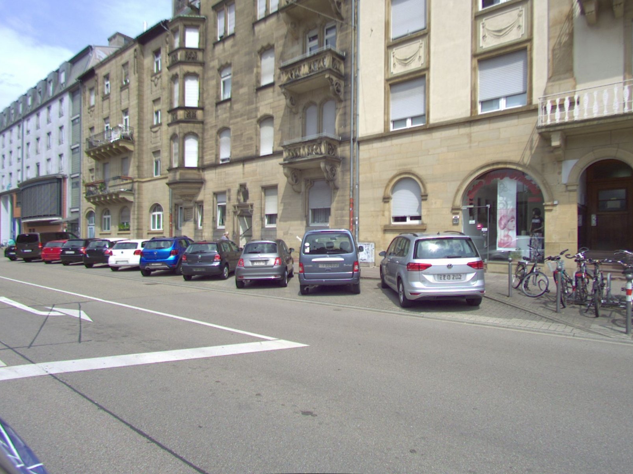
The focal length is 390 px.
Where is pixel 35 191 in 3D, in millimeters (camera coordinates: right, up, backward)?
(-29944, 4711, -42043)

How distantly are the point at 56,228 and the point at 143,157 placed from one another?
18.9 metres

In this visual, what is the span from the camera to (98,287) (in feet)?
43.8

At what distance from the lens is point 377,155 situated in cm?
1636

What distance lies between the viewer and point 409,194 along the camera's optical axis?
616 inches

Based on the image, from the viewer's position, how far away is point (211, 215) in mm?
23618

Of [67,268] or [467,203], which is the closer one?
[467,203]

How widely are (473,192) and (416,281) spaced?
726cm

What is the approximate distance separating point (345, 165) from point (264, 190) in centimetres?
538

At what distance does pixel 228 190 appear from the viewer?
22741 mm

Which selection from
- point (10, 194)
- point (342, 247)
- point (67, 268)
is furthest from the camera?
point (10, 194)

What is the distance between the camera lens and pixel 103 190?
106ft

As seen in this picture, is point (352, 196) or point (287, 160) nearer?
point (352, 196)

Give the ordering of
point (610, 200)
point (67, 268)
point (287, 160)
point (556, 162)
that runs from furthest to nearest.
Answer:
point (67, 268), point (287, 160), point (610, 200), point (556, 162)

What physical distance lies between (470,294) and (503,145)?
7370 mm

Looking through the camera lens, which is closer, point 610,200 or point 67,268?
point 610,200

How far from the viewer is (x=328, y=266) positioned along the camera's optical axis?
34.4ft

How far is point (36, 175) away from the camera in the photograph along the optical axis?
45.3m

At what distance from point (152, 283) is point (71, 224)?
27002 mm

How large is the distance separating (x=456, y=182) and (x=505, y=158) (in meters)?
1.77

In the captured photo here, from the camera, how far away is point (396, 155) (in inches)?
622

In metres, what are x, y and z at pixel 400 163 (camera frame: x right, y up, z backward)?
(3.36, 2.85, -15.67)

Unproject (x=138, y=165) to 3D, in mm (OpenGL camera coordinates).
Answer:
(-12966, 5080, -28761)
